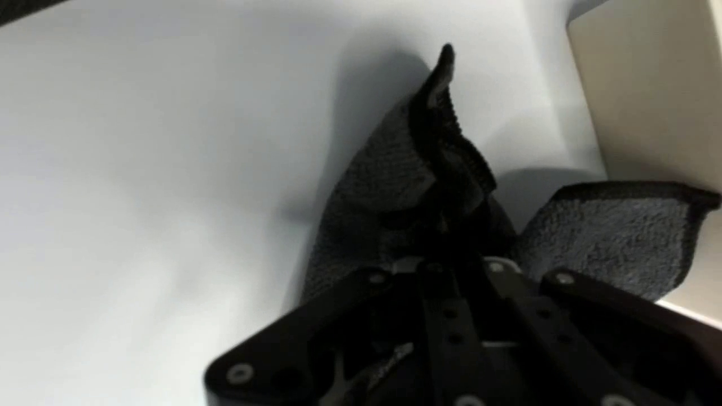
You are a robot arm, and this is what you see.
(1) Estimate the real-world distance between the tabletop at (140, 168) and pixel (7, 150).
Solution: Taking depth into account, the tabletop at (140, 168) and pixel (7, 150) are 4.3 cm apart.
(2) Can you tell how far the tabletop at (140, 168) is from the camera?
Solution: The tabletop at (140, 168) lies at roughly 15.4 cm from the camera.
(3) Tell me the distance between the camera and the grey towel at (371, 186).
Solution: By my estimate, the grey towel at (371, 186) is 15.2 cm from the camera.
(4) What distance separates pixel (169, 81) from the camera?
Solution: Pixel (169, 81) lies at roughly 15.3 cm from the camera.
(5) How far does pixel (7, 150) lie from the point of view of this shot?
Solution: From the viewpoint of this photo, pixel (7, 150) is 14.5 cm away.
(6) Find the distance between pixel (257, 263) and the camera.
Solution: From the lens, pixel (257, 263) is about 16.5 cm away.
